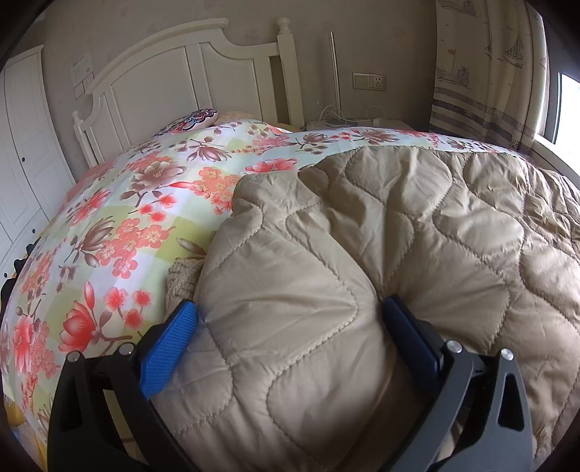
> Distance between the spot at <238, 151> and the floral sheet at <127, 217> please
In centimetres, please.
Roughly 21 centimetres.
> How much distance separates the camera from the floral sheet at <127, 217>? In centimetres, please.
Maybe 19 centimetres.
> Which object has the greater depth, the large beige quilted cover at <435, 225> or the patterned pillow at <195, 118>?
It's the patterned pillow.
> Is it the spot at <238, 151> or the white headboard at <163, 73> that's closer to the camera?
The spot at <238, 151> is nearer the lens.
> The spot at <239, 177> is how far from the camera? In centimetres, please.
29 centimetres, roughly.
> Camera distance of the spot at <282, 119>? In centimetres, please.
Depth: 97 centimetres.
